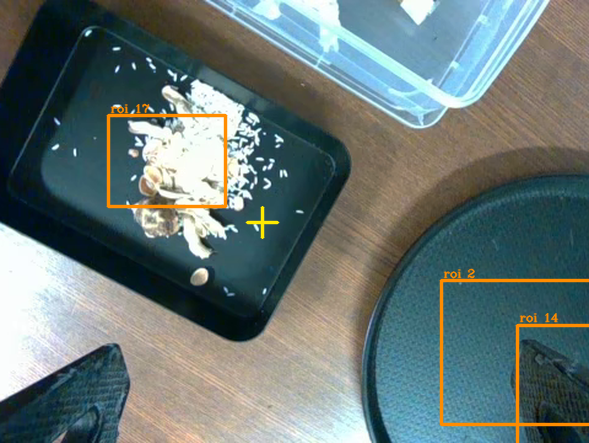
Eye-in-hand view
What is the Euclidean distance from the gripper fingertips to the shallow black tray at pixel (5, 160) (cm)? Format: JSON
{"estimate_cm": 38.1}
